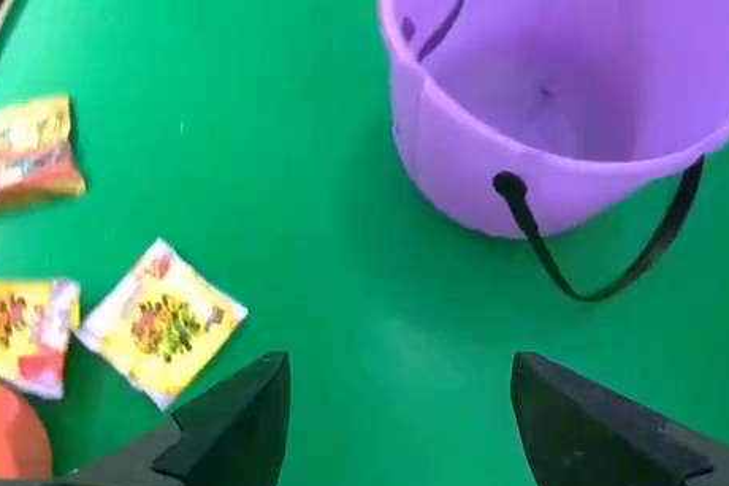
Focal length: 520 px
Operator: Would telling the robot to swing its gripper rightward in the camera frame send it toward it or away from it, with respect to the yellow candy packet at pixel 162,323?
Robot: away from it
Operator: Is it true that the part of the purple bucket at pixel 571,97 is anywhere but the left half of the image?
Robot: yes
